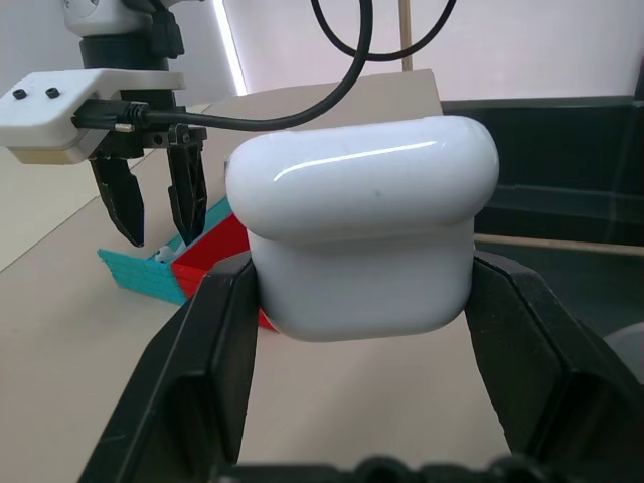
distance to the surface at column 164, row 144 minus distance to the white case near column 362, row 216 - 13.1 cm
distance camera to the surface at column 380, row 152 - 6.9 cm
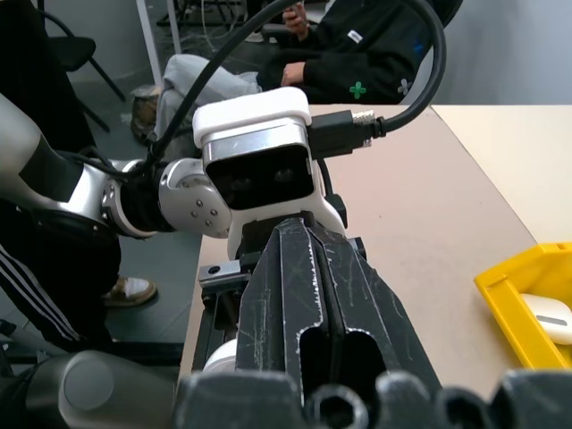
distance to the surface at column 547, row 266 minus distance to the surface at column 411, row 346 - 24.0 cm
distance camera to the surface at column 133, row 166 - 28.2 cm
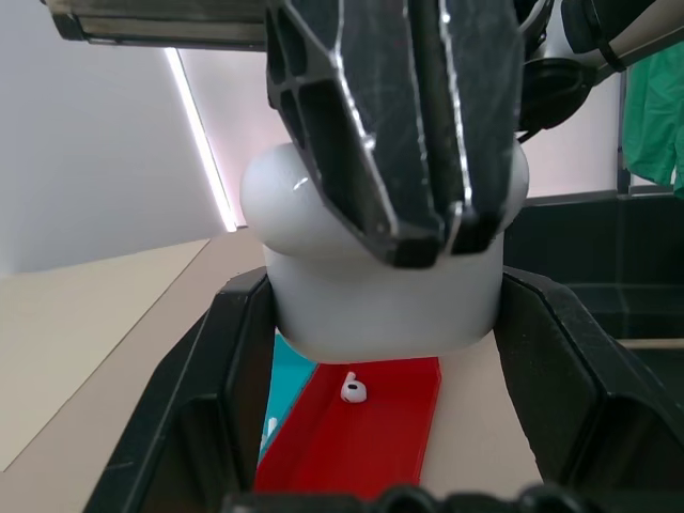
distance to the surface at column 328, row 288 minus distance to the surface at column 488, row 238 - 2.4 cm
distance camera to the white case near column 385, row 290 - 8.5 cm
